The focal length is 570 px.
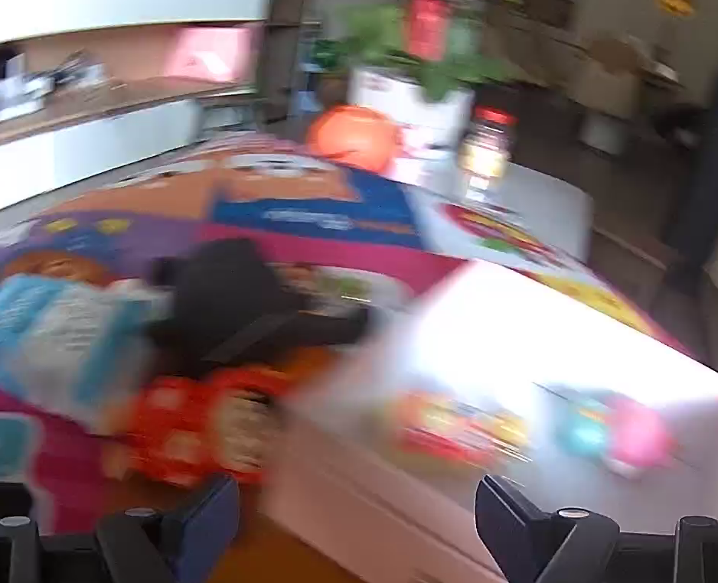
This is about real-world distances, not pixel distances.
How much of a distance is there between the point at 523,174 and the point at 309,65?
2.004 meters

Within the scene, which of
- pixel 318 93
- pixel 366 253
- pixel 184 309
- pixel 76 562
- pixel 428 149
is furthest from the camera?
pixel 318 93

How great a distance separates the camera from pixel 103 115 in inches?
72.13

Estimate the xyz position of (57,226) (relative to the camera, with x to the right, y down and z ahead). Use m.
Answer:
(-0.241, -0.057, 0.412)

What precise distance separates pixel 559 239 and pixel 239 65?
188.5 cm

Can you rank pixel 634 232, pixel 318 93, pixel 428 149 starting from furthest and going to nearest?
pixel 318 93, pixel 634 232, pixel 428 149

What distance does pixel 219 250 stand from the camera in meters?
0.325

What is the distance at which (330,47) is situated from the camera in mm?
2951

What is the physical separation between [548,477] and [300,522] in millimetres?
139

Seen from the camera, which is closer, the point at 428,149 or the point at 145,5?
the point at 428,149

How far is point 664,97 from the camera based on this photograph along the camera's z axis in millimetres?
3464

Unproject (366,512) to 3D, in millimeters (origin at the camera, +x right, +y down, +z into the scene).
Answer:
(3, 82, 201)

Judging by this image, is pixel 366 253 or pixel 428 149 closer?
pixel 366 253

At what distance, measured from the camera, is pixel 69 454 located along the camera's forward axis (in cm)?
25.0

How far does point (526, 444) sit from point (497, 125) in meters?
0.995

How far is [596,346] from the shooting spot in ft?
1.062

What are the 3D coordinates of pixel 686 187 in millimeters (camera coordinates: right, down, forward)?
(1264, -430, 1941)

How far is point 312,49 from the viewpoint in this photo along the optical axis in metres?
2.899

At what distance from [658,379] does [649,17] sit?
5.208 m

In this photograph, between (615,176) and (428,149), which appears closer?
(428,149)

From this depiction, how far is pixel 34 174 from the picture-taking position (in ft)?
5.468

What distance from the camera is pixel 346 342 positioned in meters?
0.303

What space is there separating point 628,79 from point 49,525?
380.4 centimetres
